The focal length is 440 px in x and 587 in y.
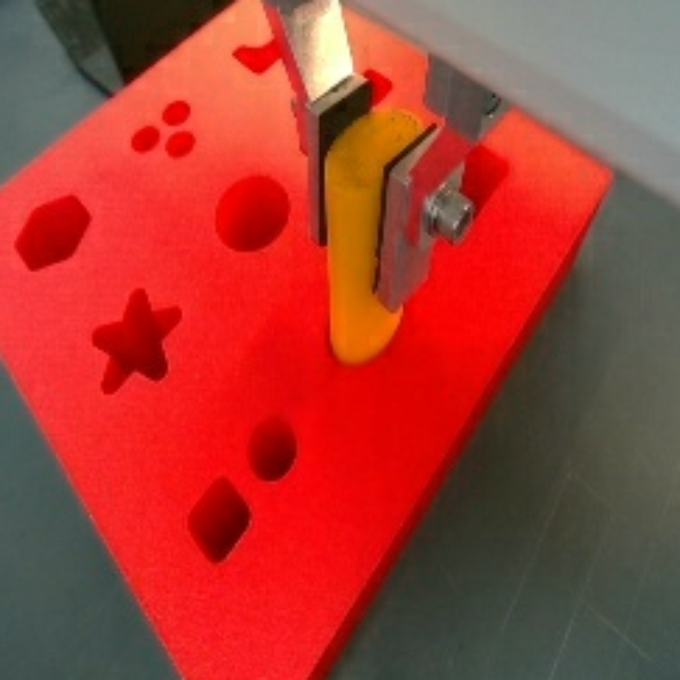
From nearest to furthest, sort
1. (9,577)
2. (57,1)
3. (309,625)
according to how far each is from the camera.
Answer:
(309,625) → (9,577) → (57,1)

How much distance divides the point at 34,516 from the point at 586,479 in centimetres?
25.1

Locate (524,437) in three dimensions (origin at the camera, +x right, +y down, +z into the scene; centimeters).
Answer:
(8.6, 3.4, 20.3)

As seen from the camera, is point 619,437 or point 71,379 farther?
point 619,437

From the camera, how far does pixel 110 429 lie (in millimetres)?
161

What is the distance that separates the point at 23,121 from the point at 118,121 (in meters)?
0.144

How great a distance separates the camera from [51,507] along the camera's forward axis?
0.200 meters

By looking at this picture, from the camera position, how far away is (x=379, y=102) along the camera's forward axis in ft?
0.787

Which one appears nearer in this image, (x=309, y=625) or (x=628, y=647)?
(x=309, y=625)

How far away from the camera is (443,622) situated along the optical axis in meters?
0.175

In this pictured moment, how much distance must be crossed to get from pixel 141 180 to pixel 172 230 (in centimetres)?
3.3

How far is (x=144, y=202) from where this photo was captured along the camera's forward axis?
20.6 centimetres

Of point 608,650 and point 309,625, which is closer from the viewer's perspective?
point 309,625

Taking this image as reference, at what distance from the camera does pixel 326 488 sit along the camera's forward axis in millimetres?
149

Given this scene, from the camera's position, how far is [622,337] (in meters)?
0.222

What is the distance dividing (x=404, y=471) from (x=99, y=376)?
120 mm

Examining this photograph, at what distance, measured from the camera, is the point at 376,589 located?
165 mm

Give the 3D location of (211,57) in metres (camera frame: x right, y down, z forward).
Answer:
(-0.074, -0.122, 0.249)

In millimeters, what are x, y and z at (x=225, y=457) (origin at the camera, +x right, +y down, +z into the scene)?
(-41, 31, 155)

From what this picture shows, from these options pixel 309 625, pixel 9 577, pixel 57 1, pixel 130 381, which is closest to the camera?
pixel 309 625

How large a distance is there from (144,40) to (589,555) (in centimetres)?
32.8

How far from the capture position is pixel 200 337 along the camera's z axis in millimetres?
175
